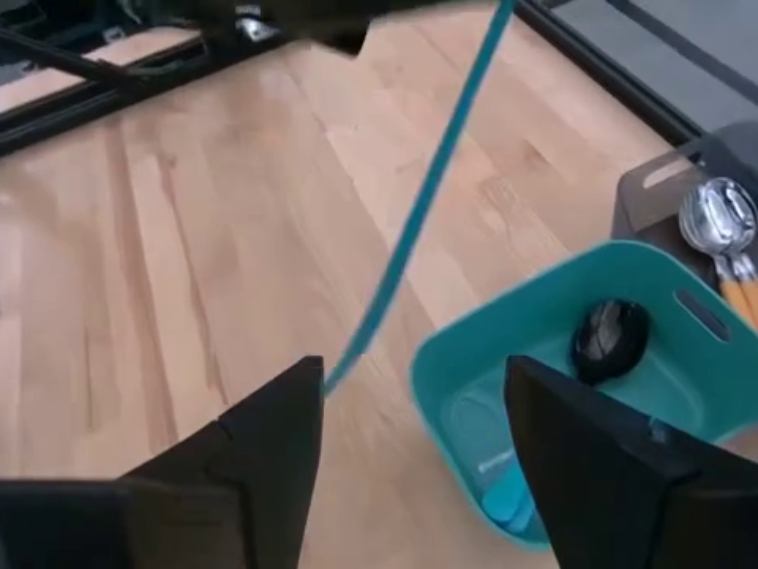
### Say how far the tool tip is from the teal bin at (706, 381). [cm] Tell me briefly.
34.1 cm in a straight line.

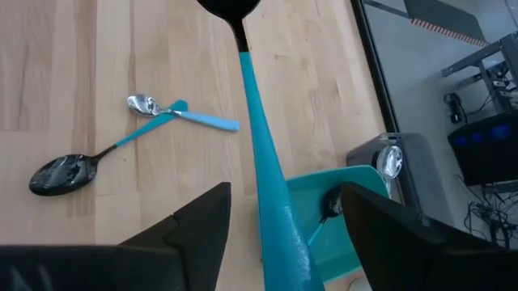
### Say how far the tool tip is from the smooth blue plastic handle at (225, 124). [cm] Tell me briefly.
29.8 cm in a straight line.

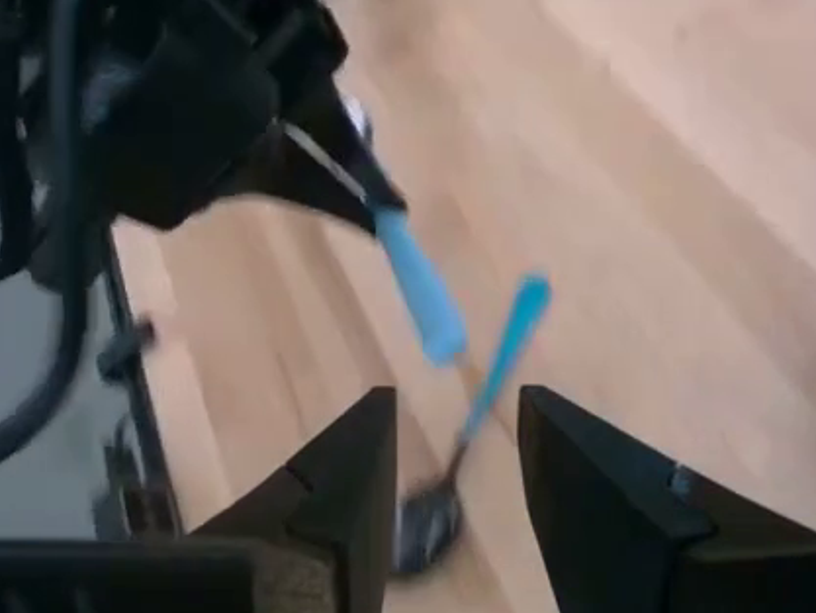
### Say how far the tool tip is from the light-blue handle at (433, 308). [cm] Tell me briefly.
10.3 cm in a straight line.

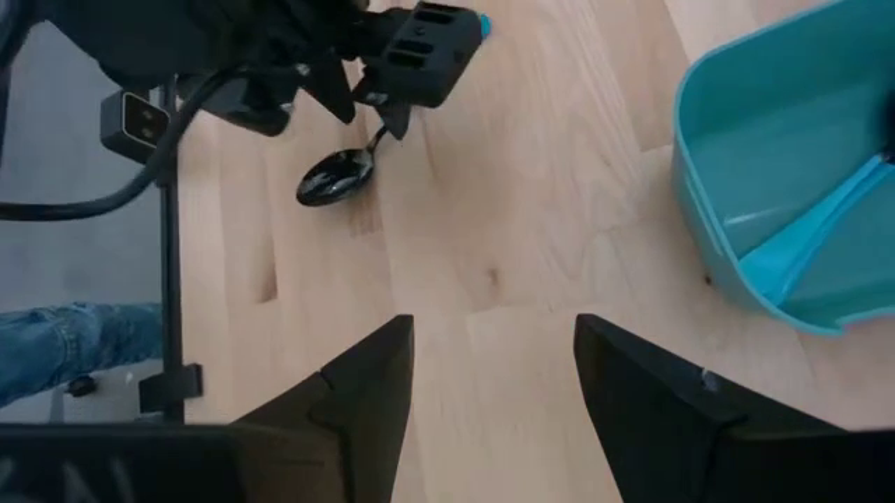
### Say how far the tool tip is from the teal bin at (781, 97). [cm] Tell me briefly.
26.0 cm in a straight line.

